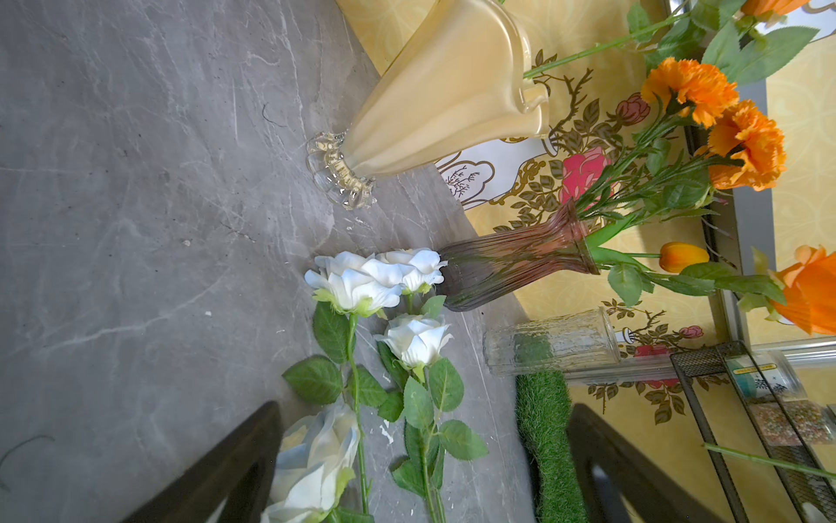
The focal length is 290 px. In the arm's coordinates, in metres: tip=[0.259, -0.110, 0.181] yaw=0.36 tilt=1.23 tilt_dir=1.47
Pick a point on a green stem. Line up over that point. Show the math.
Green stem: pixel (669, 20)
Going straight down, the gripper lands at: (207, 428)
Gap right in the image ≈ 0.182 m
Gap up in the image ≈ 0.335 m
Image right, in the arm's axes = (cos(yaw), sin(yaw)) = (cos(0.36), sin(0.36)) = (0.936, 0.352)
Image up, in the arm's axes = (-sin(yaw), cos(yaw)) = (-0.352, 0.936)
Move = gap right * image right + gap up * image up = 0.182 * (0.936, 0.352) + 0.335 * (-0.352, 0.936) = (0.052, 0.378) m
Goal = tip + move = (0.259, -0.110) + (0.052, 0.378) = (0.311, 0.268) m
Distance to move = sqrt(0.052^2 + 0.378^2) = 0.382 m
Lined up before the move (within 0.02 m)? 0.382 >= 0.02, so no
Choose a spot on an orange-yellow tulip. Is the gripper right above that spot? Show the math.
Orange-yellow tulip: pixel (680, 255)
Going straight down, the gripper lands at: (207, 428)
Gap right in the image ≈ 0.329 m
Gap up in the image ≈ 0.166 m
Image right, in the arm's axes = (cos(yaw), sin(yaw)) = (cos(0.36), sin(0.36)) = (0.936, 0.352)
Image up, in the arm's axes = (-sin(yaw), cos(yaw)) = (-0.352, 0.936)
Move = gap right * image right + gap up * image up = 0.329 * (0.936, 0.352) + 0.166 * (-0.352, 0.936) = (0.250, 0.271) m
Goal = tip + move = (0.259, -0.110) + (0.250, 0.271) = (0.509, 0.161) m
Distance to move = sqrt(0.250^2 + 0.271^2) = 0.369 m
Lined up (within 0.02 m)? 0.369 >= 0.02, so no
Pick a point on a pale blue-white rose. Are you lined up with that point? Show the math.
Pale blue-white rose: pixel (416, 336)
Going straight down, the gripper lands at: (207, 428)
Gap right in the image ≈ 0.145 m
Gap up in the image ≈ 0.079 m
Image right, in the arm's axes = (cos(yaw), sin(yaw)) = (cos(0.36), sin(0.36)) = (0.936, 0.352)
Image up, in the arm's axes = (-sin(yaw), cos(yaw)) = (-0.352, 0.936)
Move = gap right * image right + gap up * image up = 0.145 * (0.936, 0.352) + 0.079 * (-0.352, 0.936) = (0.108, 0.125) m
Goal = tip + move = (0.259, -0.110) + (0.108, 0.125) = (0.367, 0.015) m
Distance to move = sqrt(0.108^2 + 0.125^2) = 0.165 m
Lined up (within 0.02 m)? 0.165 >= 0.02, so no
